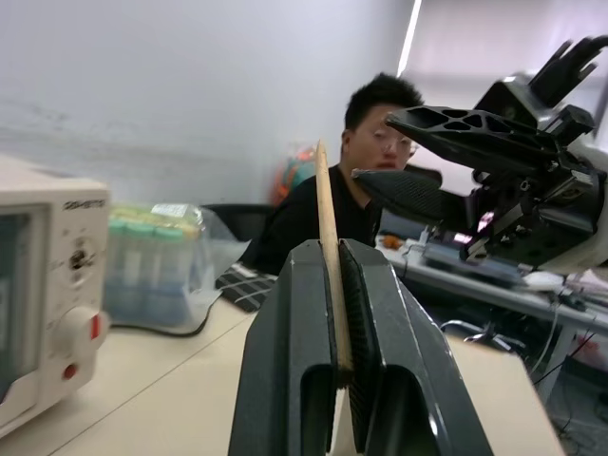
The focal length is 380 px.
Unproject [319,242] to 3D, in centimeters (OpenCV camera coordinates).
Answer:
(0.4, 0.4, 9.8)

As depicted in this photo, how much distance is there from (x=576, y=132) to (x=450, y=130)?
74 mm

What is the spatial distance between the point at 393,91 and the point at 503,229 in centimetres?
73.6

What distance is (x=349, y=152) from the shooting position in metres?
0.91

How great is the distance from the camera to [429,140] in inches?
6.32

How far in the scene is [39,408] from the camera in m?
0.28

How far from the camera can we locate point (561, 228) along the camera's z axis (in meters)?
0.18

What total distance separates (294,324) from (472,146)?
0.14m

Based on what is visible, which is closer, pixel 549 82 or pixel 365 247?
pixel 365 247

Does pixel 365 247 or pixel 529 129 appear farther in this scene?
pixel 529 129

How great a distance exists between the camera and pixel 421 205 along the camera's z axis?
213 mm

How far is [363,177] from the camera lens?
0.699 feet

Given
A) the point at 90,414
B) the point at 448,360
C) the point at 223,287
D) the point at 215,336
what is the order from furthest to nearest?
the point at 223,287, the point at 215,336, the point at 90,414, the point at 448,360

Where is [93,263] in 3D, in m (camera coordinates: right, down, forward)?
(-0.162, 0.027, 0.289)

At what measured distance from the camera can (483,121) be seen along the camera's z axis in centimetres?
17.0

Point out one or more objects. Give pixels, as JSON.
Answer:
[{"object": "person", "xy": [357, 195]}]

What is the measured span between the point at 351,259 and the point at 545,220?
146 millimetres

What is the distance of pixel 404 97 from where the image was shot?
0.85 m
